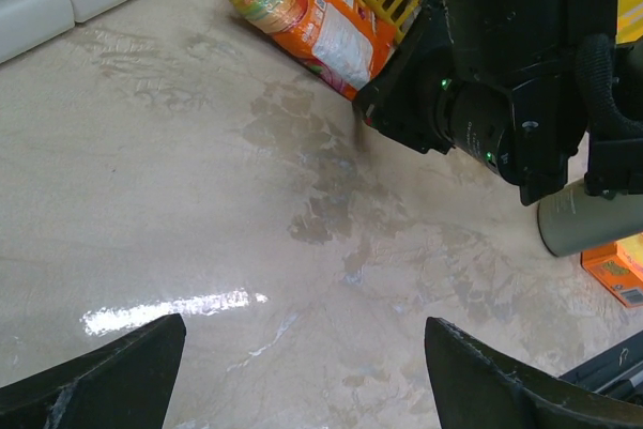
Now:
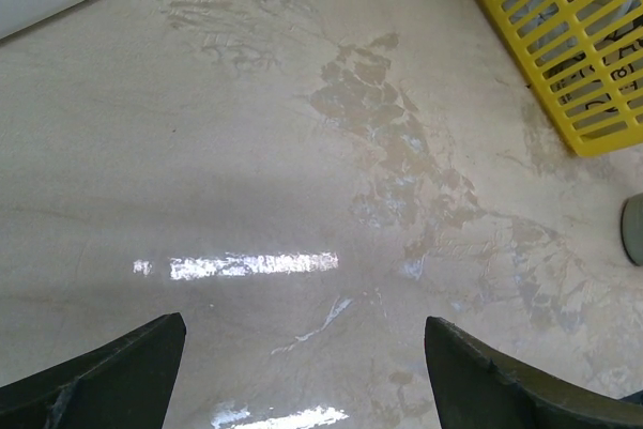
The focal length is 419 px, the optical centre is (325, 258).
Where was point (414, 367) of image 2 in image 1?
[366, 369]
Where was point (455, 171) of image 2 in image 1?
[383, 187]
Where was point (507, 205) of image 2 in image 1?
[434, 214]
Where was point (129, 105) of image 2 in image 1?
[68, 150]
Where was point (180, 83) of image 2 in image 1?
[116, 127]
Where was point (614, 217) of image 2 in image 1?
[531, 216]
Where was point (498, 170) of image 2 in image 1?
[422, 183]
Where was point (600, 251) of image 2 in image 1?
[523, 247]
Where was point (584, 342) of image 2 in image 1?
[519, 330]
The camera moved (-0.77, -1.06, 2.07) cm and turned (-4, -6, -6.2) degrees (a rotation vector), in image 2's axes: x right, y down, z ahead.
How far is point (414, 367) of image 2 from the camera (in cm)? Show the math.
In image 1: (366, 369)
Lens distortion: small
Without the rotation = (366, 369) rotated by (4, 6, 6.2) degrees = (399, 346)
Disparity in y = 346 - 367 = -21 px
Pixels from centre = 346 - 258 = 88 px
Depth = (focal length * move down - pixels from centre * move ahead) / disparity = (419 * (-1.06) - 88 * 2.07) / (-21) = (-444.14 - 182.16) / (-21) = -626.3 / (-21) = 29.8 cm
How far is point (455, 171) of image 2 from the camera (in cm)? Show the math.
In image 1: (383, 187)
Lens distortion: small
Without the rotation = (383, 187) rotated by (4, 6, 6.2) degrees = (439, 164)
Disparity in x = 439 - 455 = -16 px
Pixels from centre = 439 - 325 = 114 px
Depth = (focal length * move right - pixels from centre * move ahead) / disparity = (419 * (-0.77) - 114 * 2.07) / (-16) = (-322.63 - 235.98) / (-16) = -558.61 / (-16) = 34.9 cm
